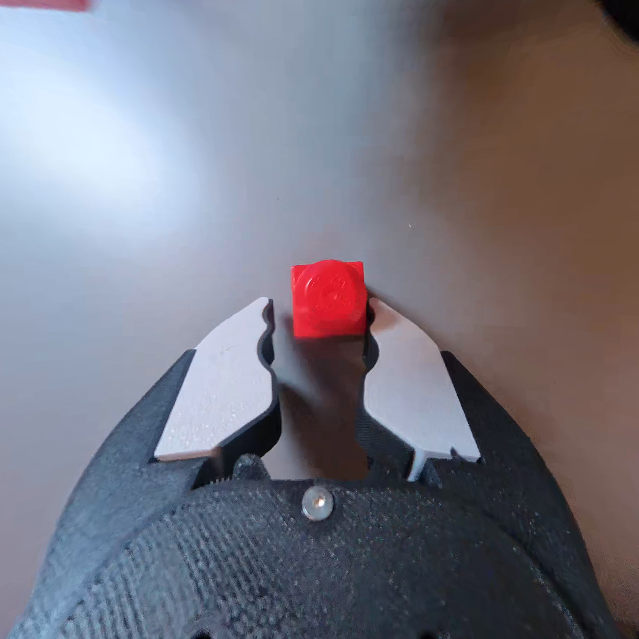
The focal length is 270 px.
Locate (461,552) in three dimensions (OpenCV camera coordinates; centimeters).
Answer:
(2.3, 3.8, 4.4)

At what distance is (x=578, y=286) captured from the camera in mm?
153

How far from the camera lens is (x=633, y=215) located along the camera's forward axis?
15.3 centimetres

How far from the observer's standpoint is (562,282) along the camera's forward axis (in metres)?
0.153

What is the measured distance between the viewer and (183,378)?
0.266ft

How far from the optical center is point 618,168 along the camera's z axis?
153 mm

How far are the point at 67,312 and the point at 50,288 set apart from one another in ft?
0.054

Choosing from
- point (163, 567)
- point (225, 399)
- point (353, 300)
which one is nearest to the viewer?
point (163, 567)

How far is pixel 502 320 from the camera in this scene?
153 mm

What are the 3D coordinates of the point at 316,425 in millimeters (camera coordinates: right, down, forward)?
(-2, 60, 153)

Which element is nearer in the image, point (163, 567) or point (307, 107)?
point (163, 567)

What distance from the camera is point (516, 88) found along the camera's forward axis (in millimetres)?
153

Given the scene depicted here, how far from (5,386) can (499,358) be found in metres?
0.281

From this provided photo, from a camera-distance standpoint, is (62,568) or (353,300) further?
(353,300)

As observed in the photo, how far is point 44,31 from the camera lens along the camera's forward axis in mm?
153

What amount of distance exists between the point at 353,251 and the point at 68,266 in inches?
6.40

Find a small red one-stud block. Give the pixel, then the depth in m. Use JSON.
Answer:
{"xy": [328, 304], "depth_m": 0.095}

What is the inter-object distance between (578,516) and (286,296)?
20.8cm
